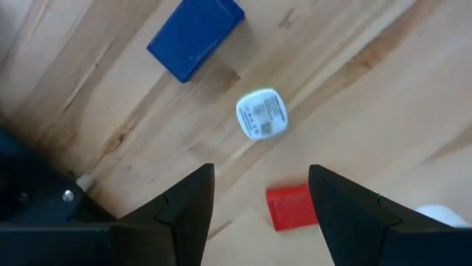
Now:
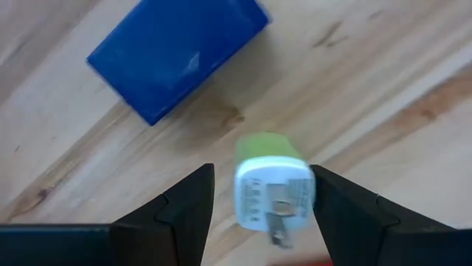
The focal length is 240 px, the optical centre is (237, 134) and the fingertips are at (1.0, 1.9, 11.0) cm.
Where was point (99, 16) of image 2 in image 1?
[152, 22]
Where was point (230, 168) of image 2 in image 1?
[234, 111]
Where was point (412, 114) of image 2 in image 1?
[355, 65]
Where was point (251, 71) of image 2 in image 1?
[240, 46]
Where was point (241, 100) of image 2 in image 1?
[237, 65]
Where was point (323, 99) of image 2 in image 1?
[289, 60]
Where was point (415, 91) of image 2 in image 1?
[354, 49]
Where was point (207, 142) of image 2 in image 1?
[218, 95]
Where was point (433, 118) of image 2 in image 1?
[370, 67]
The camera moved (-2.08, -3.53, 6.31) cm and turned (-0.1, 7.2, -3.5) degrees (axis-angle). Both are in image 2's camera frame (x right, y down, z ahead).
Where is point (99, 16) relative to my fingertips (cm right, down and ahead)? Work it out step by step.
Same point in image 1: (152, 22)
Lens distortion: small
With the camera's turn undone = (152, 22) rotated by (0.1, -7.2, 3.5) degrees = (124, 9)
Parallax in x = 124 - 99 = 25 px
Pixels from centre = 124 - 237 = -113 px
Depth = (focal length · move right - pixels from centre · move ahead) / parallax = (240 · (-2.08) - (-113) · 6.31) / 25 = (-499.2 - (-713.03)) / 25 = 213.83 / 25 = 8.6 cm
Right of the camera = (x - centre x) · depth / focal length = (99 - 237) · 8.6 / 240 = -4.9 cm
Down from the camera = (y - centre y) · depth / focal length = (16 - 134) · 8.6 / 240 = -4.2 cm
Offset = (right, down, depth) - fingertips = (-4.9, -4.2, 8.6) - (1.0, 1.9, 11.0) = (-5.9, -6.1, -2.4) cm
Is that point where the fingertips would close? no
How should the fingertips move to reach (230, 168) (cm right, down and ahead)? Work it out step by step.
Same point in image 1: (234, 111)
Lens distortion: small
With the camera's turn undone = (234, 111) rotated by (0.1, -7.2, 3.5) degrees = (205, 109)
Parallax in y = 109 - 168 = -59 px
Pixels from centre = 109 - 134 = -25 px
Depth = (focal length · move down - pixels from centre · move ahead) / parallax = (240 · (-3.53) - (-25) · 6.31) / (-59) = (-847.2 - (-157.75)) / (-59) = -689.45 / (-59) = 11.7 cm
Right of the camera = (x - centre x) · depth / focal length = (230 - 237) · 11.7 / 240 = -0.3 cm
Down from the camera = (y - centre y) · depth / focal length = (168 - 134) · 11.7 / 240 = 1.7 cm
Offset = (right, down, depth) - fingertips = (-0.3, 1.7, 11.7) - (1.0, 1.9, 11.0) = (-1.3, -0.2, 0.7) cm
Is that point where the fingertips would close? maybe
